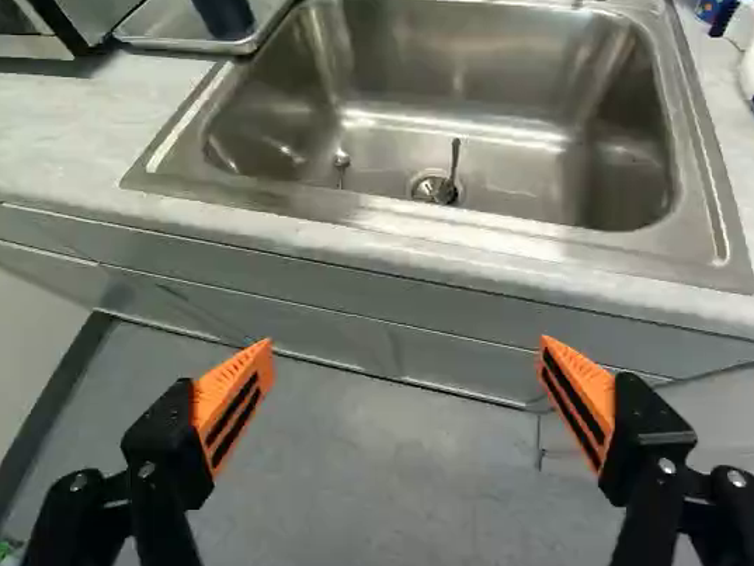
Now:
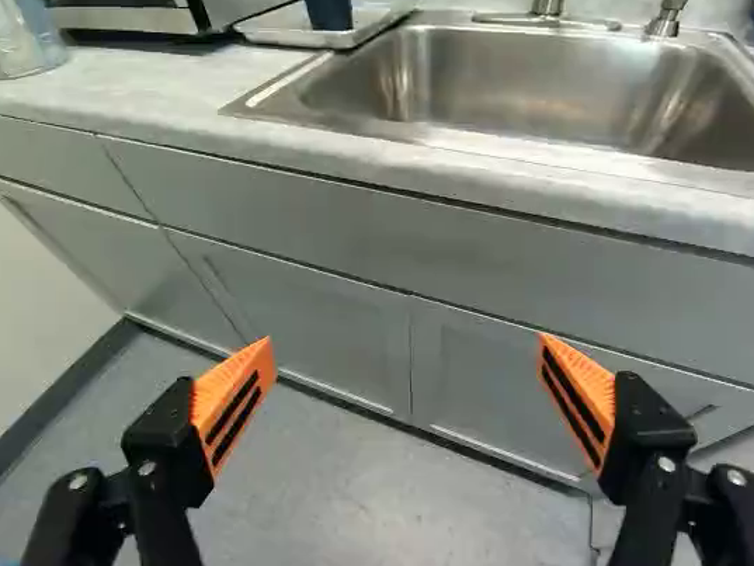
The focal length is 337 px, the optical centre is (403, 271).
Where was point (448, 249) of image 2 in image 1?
[373, 295]
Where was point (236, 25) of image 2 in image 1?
[115, 32]
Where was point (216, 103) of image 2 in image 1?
[116, 168]
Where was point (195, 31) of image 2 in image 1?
[72, 57]
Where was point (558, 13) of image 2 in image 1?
out of view
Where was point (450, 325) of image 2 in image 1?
[392, 332]
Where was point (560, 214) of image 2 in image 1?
[458, 284]
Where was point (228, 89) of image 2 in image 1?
[125, 141]
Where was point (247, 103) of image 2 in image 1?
[148, 167]
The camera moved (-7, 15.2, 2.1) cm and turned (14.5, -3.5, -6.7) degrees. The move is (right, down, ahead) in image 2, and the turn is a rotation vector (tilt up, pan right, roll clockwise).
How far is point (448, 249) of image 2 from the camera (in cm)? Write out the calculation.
Match in image 1: (373, 295)
Lens distortion: small
Corrected for the turn = (373, 295) rotated by (-14.5, 3.5, 6.7) degrees = (385, 381)
Shift in y = 381 - 249 = 132 px
Pixels from centre = 381 - 271 = 110 px
Depth = (focal length * move down - pixels from centre * move ahead) / shift = (337 * 15.2 - 110 * 2.1) / 132 = (5122.4 - 231) / 132 = 4891.4 / 132 = 37.1 cm
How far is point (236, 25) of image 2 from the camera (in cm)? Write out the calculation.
Match in image 1: (115, 32)
Lens distortion: too large to triangulate
Depth ≈ 56.0 cm
